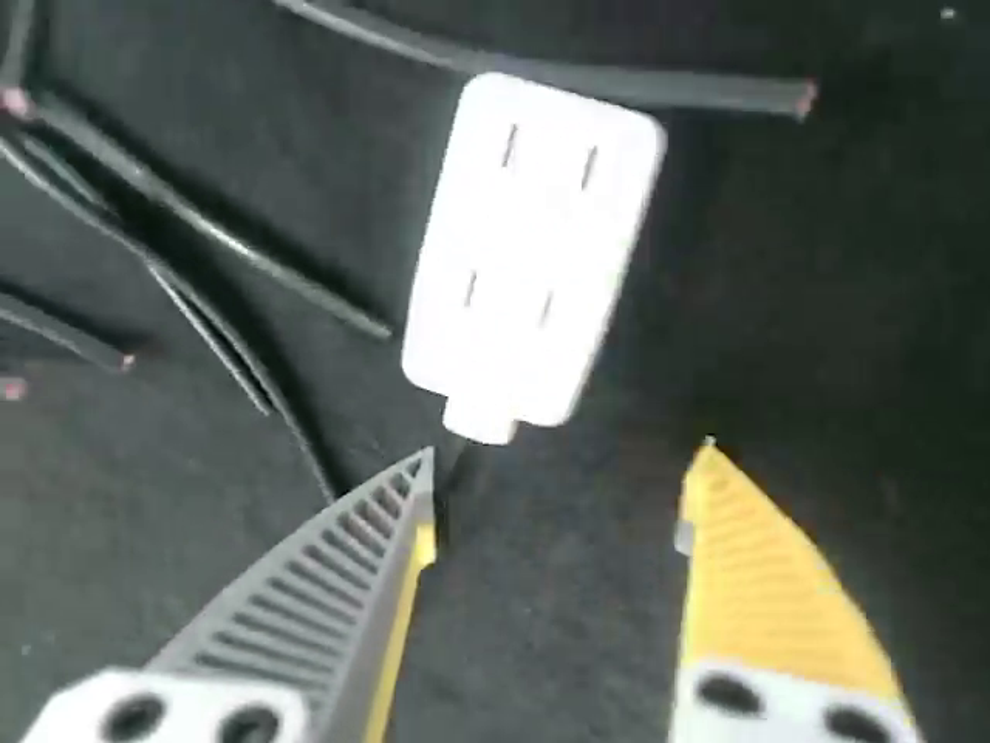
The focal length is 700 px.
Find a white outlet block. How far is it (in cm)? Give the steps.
Location: (534, 271)
Edge pixels: (473, 440), (571, 93)
Size in pixels = √((571 - 473)² + (440 - 93)²) = 361 px
Physical size ≈ 6.1 cm
Distance = focal length × physical size / size in pixels = 700 × 6.1 / 361 = 11.8 cm
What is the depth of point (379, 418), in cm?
14.1
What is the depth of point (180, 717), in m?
0.069
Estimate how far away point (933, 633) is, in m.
0.128
